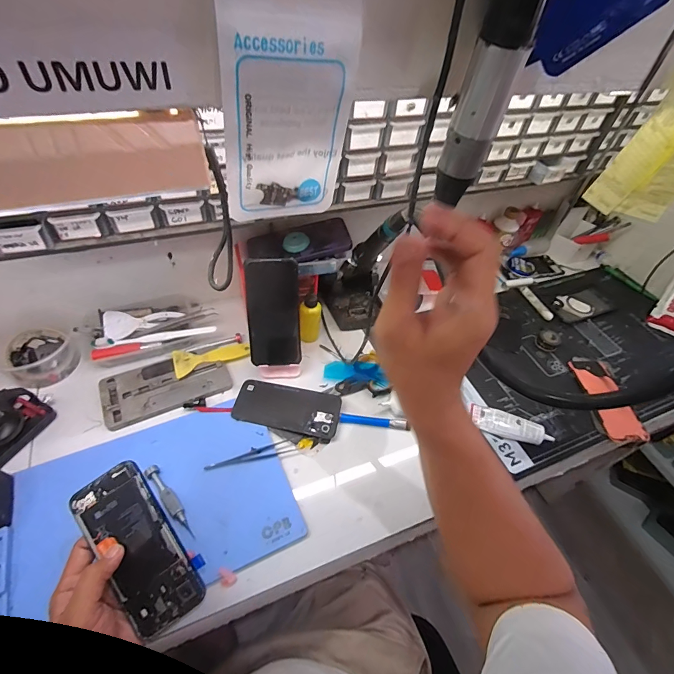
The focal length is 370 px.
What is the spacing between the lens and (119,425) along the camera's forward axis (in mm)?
533

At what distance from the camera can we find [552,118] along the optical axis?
554 millimetres

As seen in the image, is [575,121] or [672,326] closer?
[575,121]

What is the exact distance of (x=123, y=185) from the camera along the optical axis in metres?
0.21

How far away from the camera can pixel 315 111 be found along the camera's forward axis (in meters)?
0.23

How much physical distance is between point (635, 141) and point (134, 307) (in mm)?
718

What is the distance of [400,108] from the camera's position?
46.3 centimetres

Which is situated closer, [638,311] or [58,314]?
[58,314]

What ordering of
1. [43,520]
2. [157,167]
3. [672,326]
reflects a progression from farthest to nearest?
[672,326]
[43,520]
[157,167]

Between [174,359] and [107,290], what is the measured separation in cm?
15.6

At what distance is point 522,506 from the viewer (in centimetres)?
33.1

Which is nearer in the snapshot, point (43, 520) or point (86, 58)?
point (86, 58)

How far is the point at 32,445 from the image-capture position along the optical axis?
514mm

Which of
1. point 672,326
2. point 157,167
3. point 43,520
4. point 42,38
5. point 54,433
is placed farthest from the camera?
point 672,326

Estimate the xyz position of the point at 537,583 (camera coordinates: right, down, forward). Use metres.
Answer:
(0.178, 0.218, 0.332)

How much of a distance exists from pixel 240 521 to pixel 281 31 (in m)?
0.48

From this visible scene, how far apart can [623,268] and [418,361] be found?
0.93m

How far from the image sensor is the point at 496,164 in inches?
22.84

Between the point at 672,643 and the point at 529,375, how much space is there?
43.87 inches

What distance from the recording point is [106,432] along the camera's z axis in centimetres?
53.1

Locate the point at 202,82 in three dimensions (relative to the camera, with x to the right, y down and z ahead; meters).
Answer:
(-0.073, -0.138, 0.203)

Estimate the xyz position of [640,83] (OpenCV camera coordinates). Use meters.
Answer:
(0.263, -0.219, 0.324)

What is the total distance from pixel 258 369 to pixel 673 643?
4.784ft
